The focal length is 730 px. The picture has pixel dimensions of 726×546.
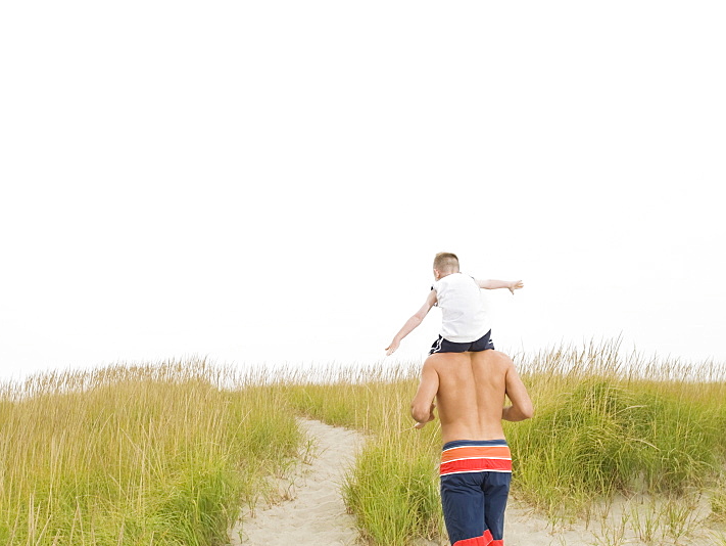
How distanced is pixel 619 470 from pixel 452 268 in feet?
13.2

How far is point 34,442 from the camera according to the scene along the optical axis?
7.15 metres

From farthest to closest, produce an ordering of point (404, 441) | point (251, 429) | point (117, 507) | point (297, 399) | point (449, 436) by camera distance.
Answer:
point (297, 399)
point (251, 429)
point (404, 441)
point (117, 507)
point (449, 436)

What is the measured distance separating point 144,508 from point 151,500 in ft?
1.08

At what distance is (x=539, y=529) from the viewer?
660 cm

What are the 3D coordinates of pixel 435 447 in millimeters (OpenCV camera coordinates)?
(790, 1904, 7807)

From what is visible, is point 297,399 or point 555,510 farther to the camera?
point 297,399

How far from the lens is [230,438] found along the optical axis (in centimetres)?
791

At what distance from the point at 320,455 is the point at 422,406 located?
526 cm

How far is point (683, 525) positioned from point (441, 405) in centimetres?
365

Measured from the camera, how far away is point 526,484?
720 centimetres

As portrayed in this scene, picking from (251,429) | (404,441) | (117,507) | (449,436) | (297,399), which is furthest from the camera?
(297,399)

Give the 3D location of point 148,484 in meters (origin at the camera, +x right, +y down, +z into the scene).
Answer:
(-1.75, 1.73, 5.92)

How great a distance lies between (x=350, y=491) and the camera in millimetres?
6619

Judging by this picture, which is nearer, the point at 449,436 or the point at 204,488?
the point at 449,436

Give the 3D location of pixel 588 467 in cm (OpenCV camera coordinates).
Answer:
(227, 197, 718)

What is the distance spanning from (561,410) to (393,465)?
2303 millimetres

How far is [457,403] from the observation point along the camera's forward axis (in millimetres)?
4052

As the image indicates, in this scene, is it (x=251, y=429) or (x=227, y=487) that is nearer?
(x=227, y=487)

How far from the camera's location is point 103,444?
7.11m

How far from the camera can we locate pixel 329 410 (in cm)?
1091

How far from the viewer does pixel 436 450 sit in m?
7.76

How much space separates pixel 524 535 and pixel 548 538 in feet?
0.73
